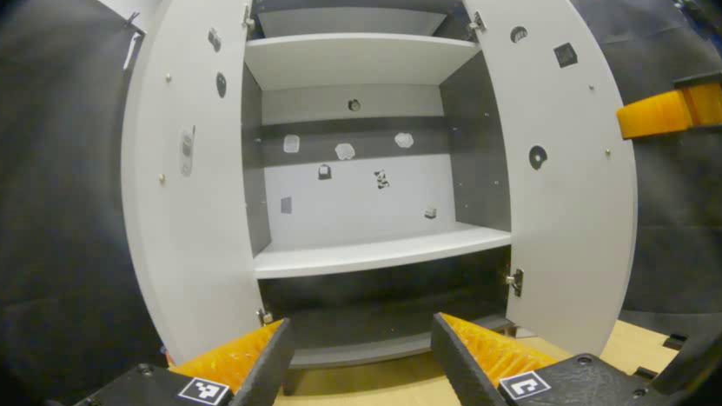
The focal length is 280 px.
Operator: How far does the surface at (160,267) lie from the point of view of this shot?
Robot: Approximately 15.3 cm.
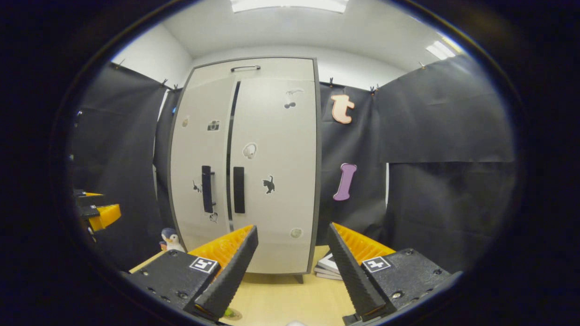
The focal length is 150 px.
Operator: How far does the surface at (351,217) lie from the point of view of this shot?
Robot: Approximately 98.3 cm.
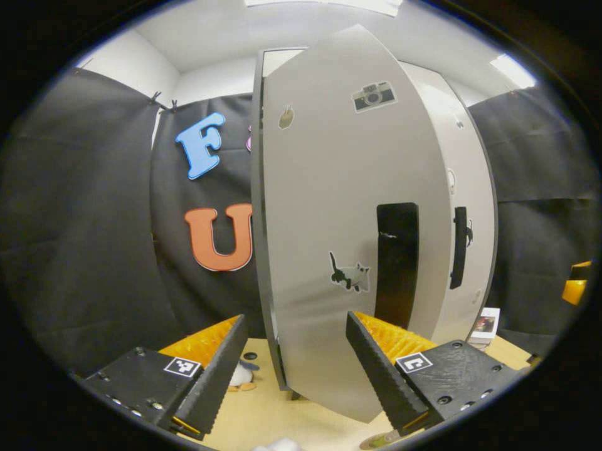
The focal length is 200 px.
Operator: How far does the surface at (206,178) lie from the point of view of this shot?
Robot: Approximately 80.5 cm.
